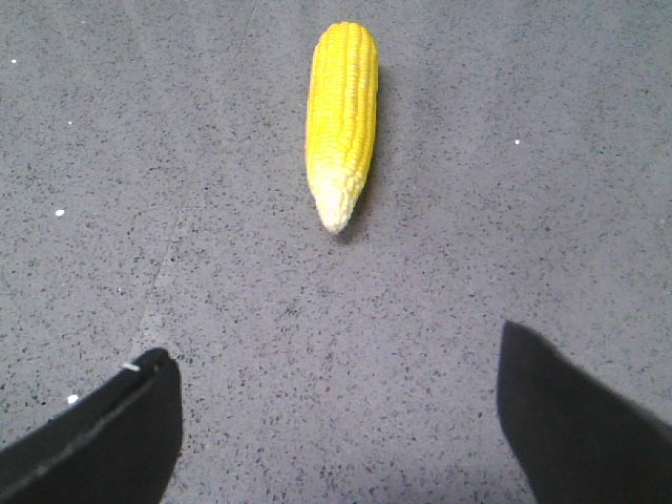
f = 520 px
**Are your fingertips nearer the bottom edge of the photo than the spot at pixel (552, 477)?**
no

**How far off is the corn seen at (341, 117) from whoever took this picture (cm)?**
33.3 cm

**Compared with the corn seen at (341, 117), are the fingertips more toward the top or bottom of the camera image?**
bottom

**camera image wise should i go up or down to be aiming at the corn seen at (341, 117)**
up

